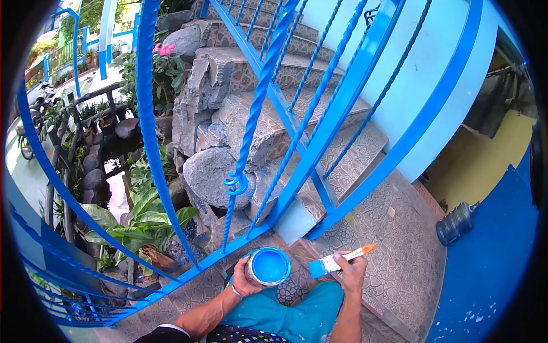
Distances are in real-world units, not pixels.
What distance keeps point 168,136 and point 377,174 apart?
1242 mm

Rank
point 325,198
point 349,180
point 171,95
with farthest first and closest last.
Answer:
point 171,95 → point 349,180 → point 325,198

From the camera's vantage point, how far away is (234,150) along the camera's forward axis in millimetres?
655

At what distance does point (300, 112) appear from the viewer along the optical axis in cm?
77.7

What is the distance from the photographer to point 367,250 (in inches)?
14.44

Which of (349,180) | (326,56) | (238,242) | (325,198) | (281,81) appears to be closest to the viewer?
(325,198)

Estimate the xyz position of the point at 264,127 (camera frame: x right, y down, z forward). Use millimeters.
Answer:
(-39, -134, 606)

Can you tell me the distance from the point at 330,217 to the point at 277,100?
0.446m

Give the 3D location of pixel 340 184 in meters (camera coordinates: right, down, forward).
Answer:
(0.292, 0.084, 0.759)

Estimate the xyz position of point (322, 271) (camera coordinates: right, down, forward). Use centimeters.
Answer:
(12.6, 28.6, 40.3)

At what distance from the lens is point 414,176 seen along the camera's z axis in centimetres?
136.0

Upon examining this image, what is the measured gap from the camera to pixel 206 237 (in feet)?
2.523

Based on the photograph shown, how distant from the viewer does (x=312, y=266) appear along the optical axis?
1.373ft

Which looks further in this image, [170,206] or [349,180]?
[349,180]

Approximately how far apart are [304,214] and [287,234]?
188 millimetres

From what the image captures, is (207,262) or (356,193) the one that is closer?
(356,193)

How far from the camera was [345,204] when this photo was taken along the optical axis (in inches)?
20.34

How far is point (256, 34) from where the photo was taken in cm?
87.4

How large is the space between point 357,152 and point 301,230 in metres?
0.653

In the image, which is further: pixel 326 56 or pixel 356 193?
pixel 326 56

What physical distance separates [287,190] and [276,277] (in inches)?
11.51

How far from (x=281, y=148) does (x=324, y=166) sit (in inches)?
9.33

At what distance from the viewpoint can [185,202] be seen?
3.680ft
